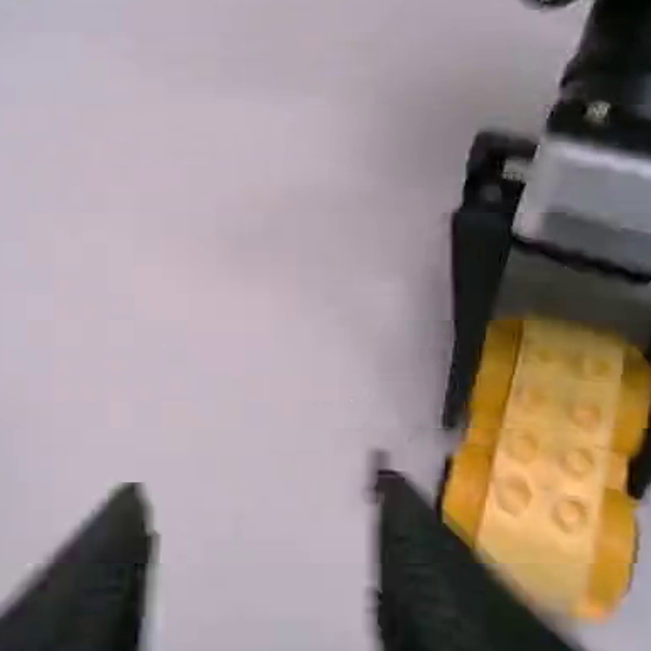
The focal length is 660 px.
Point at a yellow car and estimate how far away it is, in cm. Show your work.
Pixel: (552, 454)
Edge pixels: (453, 453), (626, 479)
Size in the image = √((626 - 453)² + (479 - 453)²) = 175 px
Physical size ≈ 5.5 cm
Distance from the camera = focal length × physical size / size in the image = 660 × 5.5 / 175 = 20.7 cm
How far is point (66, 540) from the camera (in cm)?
25.5
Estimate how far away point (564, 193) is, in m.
0.15
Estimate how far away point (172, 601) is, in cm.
23.7
